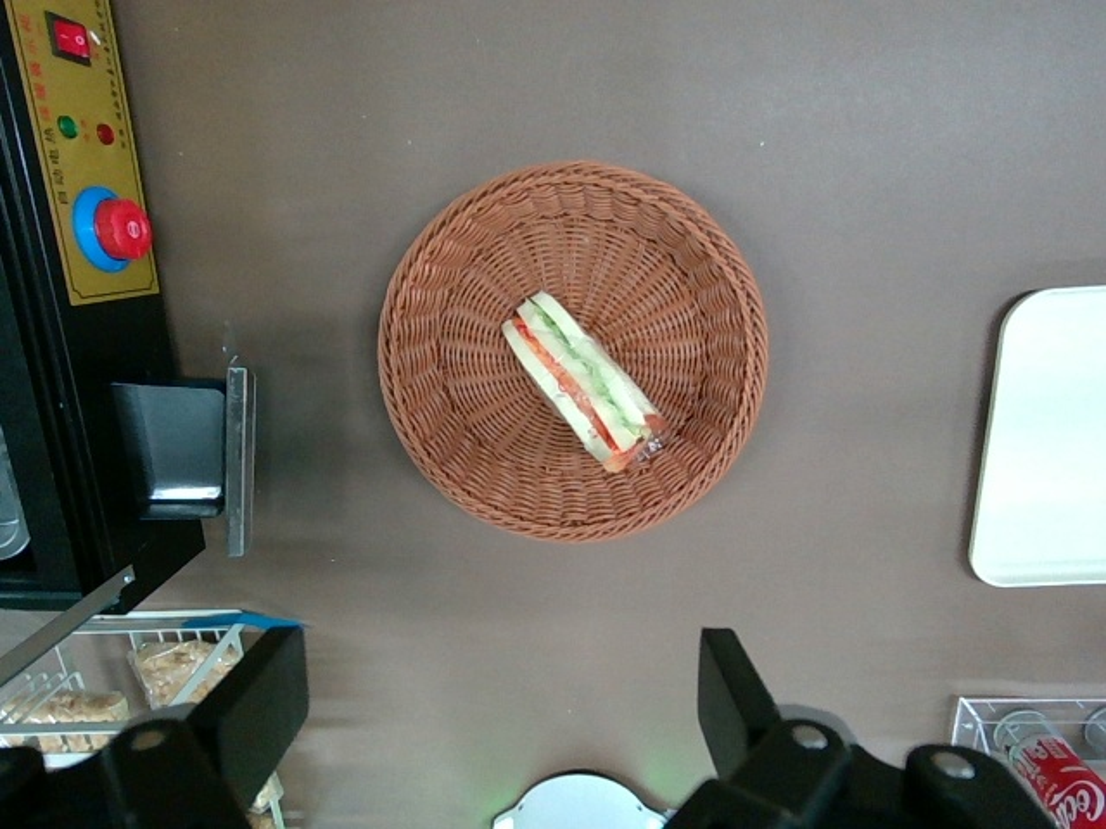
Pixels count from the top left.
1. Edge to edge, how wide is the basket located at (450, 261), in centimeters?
29.2 centimeters or so.
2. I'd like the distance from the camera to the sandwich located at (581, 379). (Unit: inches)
The camera is 18.5 inches from the sandwich located at (581, 379).
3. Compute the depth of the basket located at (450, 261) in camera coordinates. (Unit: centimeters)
Somewhere near 50.8 centimeters.
